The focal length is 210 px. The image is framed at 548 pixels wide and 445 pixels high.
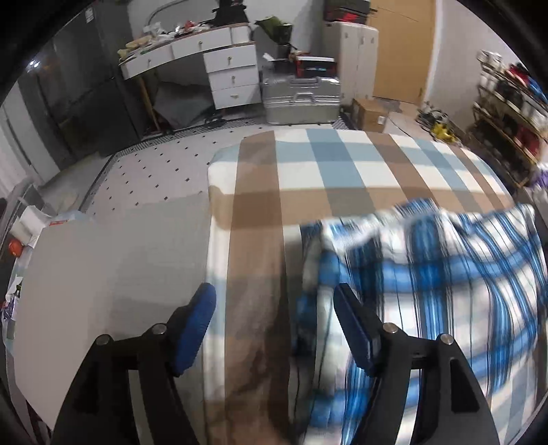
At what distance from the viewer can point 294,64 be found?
3.138ft

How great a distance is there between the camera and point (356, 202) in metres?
0.25

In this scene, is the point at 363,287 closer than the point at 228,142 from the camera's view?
Yes

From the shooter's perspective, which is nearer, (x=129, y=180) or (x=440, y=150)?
(x=440, y=150)

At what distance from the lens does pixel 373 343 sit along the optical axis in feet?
0.22

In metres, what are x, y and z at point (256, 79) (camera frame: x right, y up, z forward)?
(-0.148, 1.070, 1.184)

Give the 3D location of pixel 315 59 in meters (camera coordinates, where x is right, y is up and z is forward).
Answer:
(0.213, 0.994, 0.890)

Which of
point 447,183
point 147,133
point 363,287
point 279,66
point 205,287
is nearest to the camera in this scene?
point 205,287

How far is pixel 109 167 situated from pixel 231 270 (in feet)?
5.87

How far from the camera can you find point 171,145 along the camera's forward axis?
1286 mm

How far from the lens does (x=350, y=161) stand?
29.4 cm

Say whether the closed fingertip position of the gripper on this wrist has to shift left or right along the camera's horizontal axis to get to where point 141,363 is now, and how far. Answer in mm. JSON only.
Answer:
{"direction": "left", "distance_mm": 45}

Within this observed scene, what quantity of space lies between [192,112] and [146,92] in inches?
19.17

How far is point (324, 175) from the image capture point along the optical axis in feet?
0.91

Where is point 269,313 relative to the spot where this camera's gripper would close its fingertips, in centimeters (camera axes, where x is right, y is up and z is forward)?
(-0.7, -3.3, 4.8)

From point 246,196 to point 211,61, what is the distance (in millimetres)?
1423

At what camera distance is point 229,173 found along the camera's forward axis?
28.3 centimetres

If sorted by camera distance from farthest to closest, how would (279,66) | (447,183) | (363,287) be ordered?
1. (279,66)
2. (447,183)
3. (363,287)

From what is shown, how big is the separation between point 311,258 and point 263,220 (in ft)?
0.31

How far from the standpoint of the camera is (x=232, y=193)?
10.33 inches

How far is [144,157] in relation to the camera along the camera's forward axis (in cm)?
125.5

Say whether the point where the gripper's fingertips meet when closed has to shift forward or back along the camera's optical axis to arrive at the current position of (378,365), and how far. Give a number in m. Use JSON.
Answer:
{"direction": "back", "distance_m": 0.071}

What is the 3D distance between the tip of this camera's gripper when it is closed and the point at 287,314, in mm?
58

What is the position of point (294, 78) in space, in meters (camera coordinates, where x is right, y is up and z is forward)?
(0.097, 0.903, 0.988)

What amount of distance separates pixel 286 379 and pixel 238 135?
4.481 ft

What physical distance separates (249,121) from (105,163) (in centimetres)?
129.9

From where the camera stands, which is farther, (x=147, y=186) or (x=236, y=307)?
(x=147, y=186)
